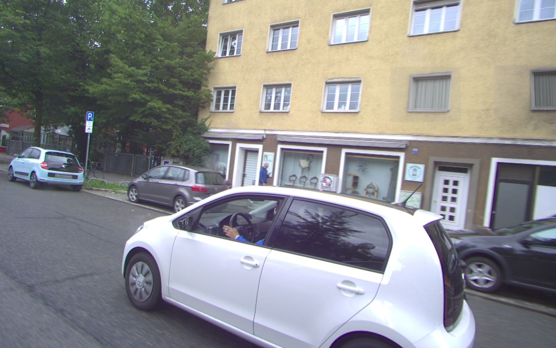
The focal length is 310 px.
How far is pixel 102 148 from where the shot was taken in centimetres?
3979

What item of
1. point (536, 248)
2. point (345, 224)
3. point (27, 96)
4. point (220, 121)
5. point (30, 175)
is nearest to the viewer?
point (345, 224)

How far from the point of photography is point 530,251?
5396mm

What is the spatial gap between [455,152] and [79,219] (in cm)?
1244

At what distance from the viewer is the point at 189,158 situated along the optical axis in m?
18.2

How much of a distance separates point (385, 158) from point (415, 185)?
161 cm

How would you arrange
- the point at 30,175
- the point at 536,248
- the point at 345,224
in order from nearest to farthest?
the point at 345,224 < the point at 536,248 < the point at 30,175

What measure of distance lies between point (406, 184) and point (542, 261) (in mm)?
7342

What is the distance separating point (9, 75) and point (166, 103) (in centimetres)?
808

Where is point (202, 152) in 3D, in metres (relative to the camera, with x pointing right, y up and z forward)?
(-4.31, 1.16, 17.52)

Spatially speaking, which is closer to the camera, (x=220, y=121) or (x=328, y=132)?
(x=328, y=132)

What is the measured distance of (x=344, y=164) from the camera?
1390 cm

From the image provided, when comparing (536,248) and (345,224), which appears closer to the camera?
(345,224)

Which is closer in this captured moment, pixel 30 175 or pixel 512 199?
pixel 512 199

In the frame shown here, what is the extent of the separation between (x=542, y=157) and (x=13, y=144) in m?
42.2

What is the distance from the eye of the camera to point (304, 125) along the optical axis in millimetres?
15025

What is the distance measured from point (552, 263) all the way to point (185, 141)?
16.3m

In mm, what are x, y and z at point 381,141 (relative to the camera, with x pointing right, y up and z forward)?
(4362, 1303, 12941)

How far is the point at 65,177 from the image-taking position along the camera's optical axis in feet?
39.2

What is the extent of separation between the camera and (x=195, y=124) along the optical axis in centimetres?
1820

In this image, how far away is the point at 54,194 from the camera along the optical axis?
1115cm

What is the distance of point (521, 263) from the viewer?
5416 millimetres

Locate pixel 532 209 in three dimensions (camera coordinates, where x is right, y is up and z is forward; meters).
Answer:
(8.76, -1.17, 10.54)
